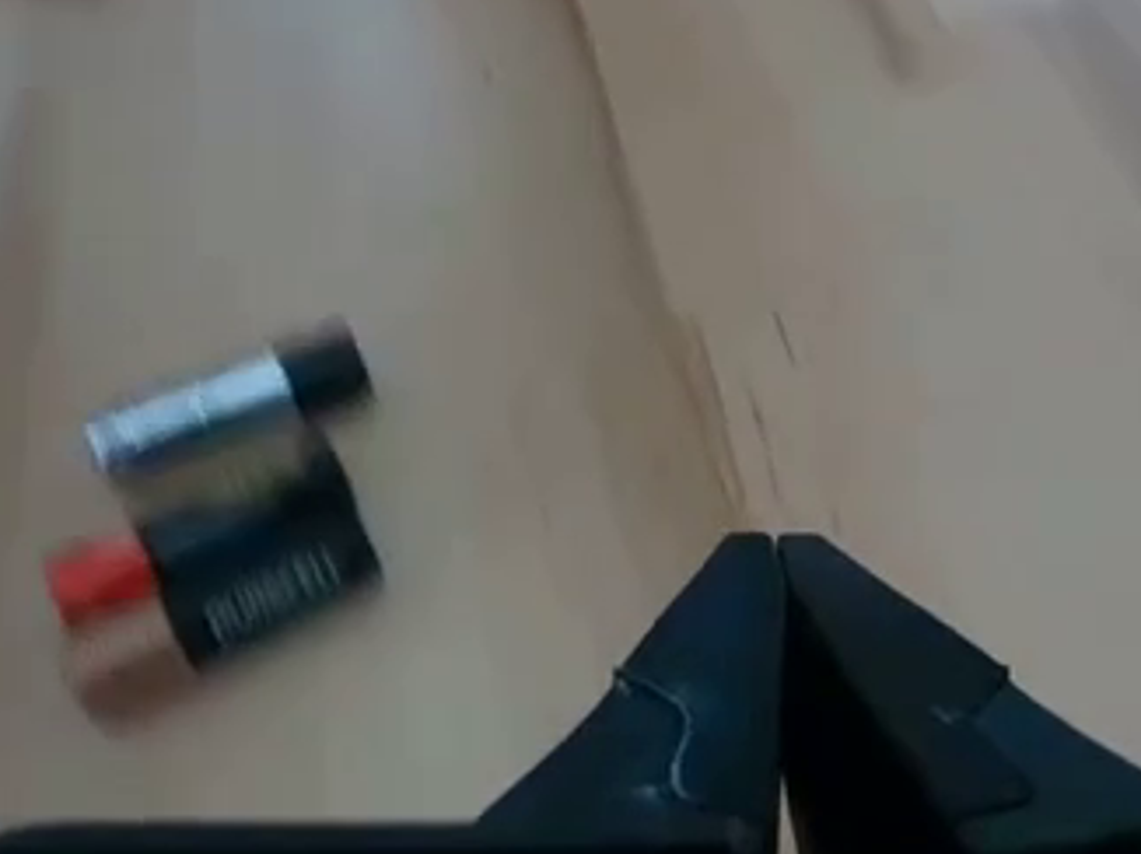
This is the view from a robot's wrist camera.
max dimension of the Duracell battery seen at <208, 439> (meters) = 0.05
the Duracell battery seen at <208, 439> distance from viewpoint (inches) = 8
